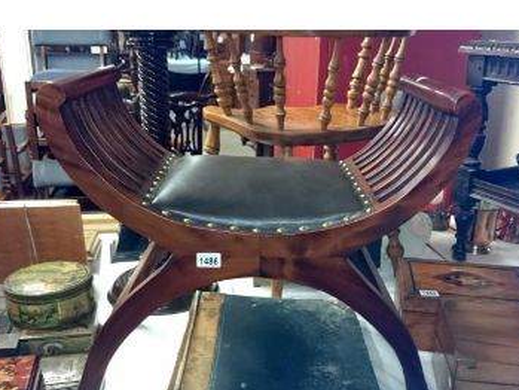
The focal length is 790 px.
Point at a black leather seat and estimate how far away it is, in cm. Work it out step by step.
Pixel: (258, 194)
Edge pixels: (150, 191), (365, 198)
Size in pixels = √((365 - 150)² + (198 - 191)²) = 215 px
True size ≈ 38.8 cm
Depth = focal length × true size / size in pixels = 790 × 38.8 / 215 = 142.6 cm
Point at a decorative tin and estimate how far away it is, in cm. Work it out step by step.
Pixel: (49, 295)
Edge pixels: (8, 301), (91, 288)
Size in pixels = √((91 - 8)² + (301 - 288)²) = 84 px
True size ≈ 17.5 cm
Depth = focal length × true size / size in pixels = 790 × 17.5 / 84 = 164.6 cm
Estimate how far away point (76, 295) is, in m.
1.668
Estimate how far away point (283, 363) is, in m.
1.533
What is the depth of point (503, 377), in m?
1.437
